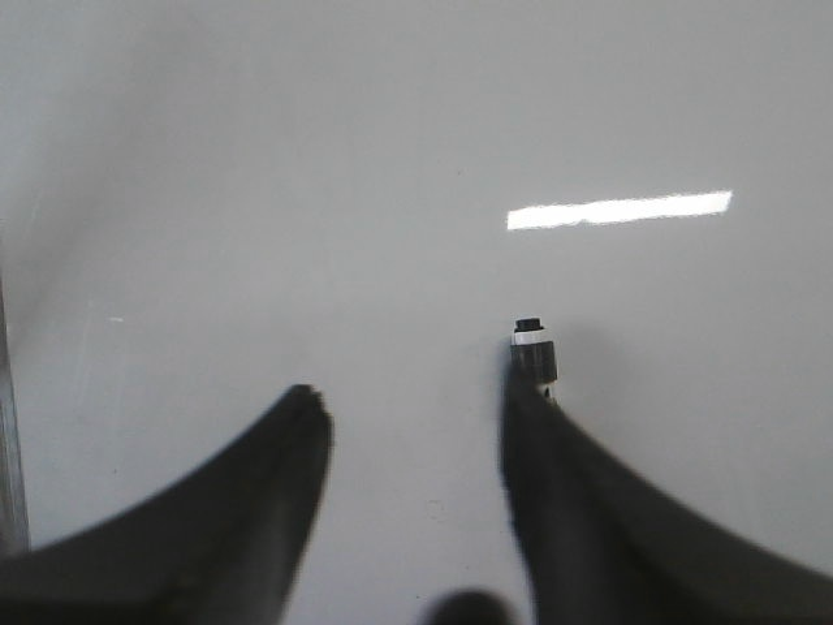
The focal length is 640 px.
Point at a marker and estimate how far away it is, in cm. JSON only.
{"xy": [534, 348], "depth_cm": 33.0}
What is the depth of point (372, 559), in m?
0.37
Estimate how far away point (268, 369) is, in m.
0.37
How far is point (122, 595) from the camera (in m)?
0.06
